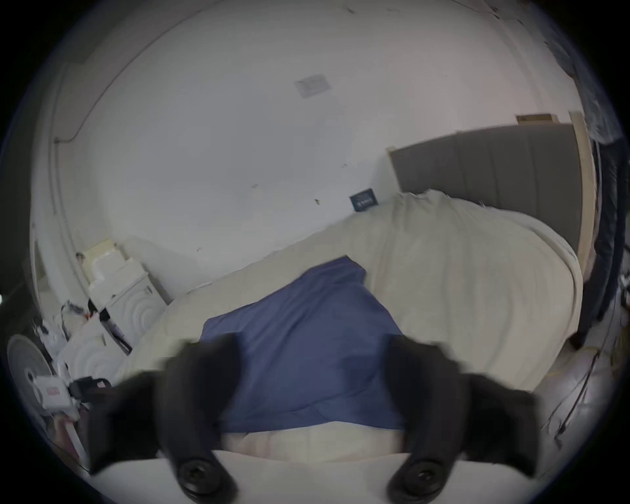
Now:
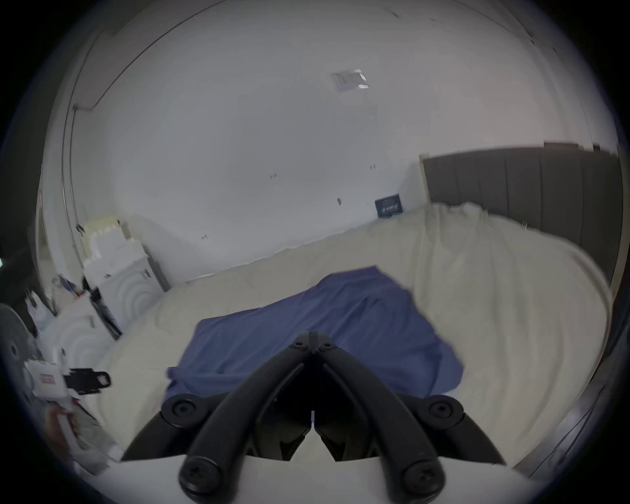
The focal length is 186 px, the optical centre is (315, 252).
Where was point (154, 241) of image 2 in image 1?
[151, 259]
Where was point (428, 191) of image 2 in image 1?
[398, 182]
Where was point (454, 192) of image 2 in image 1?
[420, 181]
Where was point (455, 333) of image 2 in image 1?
[406, 302]
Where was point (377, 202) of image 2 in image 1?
[352, 197]
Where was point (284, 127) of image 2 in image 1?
[259, 139]
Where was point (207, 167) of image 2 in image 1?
[193, 184]
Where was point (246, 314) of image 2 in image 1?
[244, 309]
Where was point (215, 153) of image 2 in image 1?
[198, 170]
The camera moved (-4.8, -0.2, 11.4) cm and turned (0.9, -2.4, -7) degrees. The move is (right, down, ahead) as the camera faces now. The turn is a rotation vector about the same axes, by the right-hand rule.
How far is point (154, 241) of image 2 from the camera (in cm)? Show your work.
In image 1: (151, 259)
Lens distortion: too large to triangulate
Estimated depth ≈ 121.0 cm
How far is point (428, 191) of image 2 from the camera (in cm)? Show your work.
In image 1: (398, 182)
Lens distortion: too large to triangulate
Estimated depth ≈ 99.8 cm
